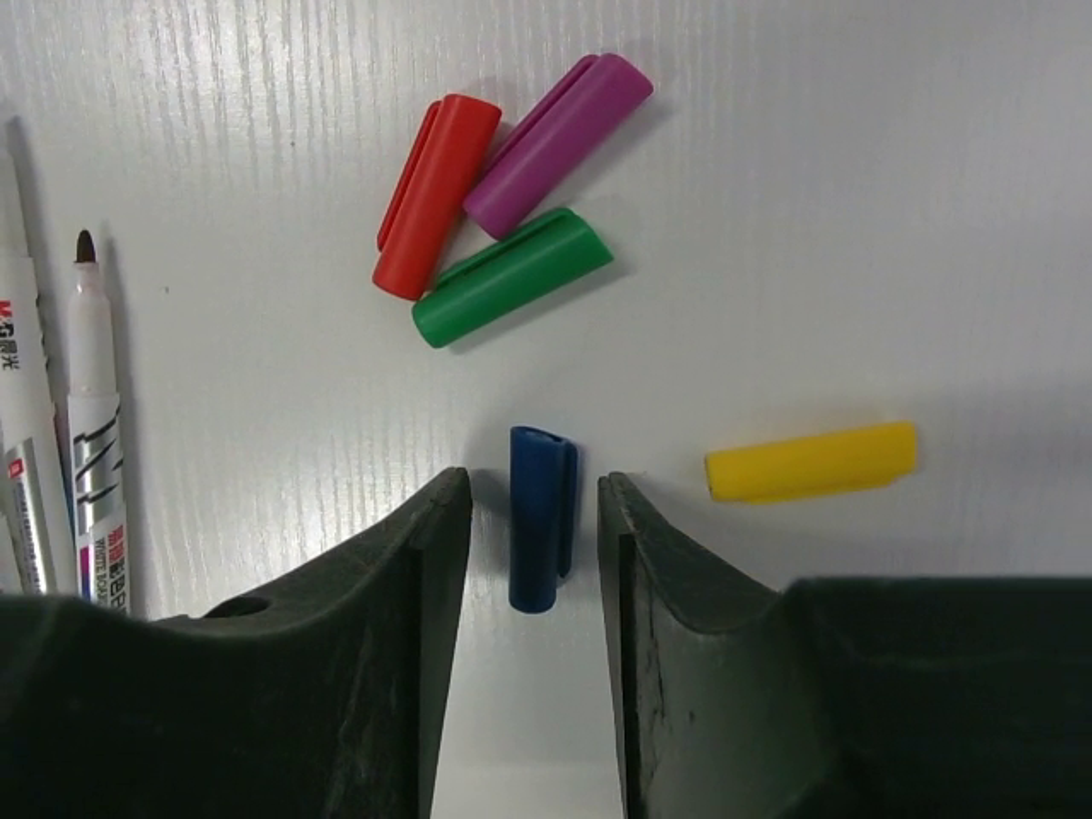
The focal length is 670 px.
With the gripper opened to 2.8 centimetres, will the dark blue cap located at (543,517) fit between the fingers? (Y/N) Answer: Y.
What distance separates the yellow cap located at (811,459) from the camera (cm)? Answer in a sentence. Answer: The yellow cap located at (811,459) appears at a camera distance of 13.7 centimetres.
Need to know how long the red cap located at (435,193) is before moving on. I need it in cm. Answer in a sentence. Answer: From one end to the other, the red cap located at (435,193) is roughly 4.1 centimetres.
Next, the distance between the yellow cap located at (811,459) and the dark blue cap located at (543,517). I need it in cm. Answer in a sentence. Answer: The actual distance between the yellow cap located at (811,459) and the dark blue cap located at (543,517) is close to 5.8 centimetres.
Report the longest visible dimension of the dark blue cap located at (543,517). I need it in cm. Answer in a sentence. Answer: Physically, the dark blue cap located at (543,517) is about 4.2 centimetres in length.
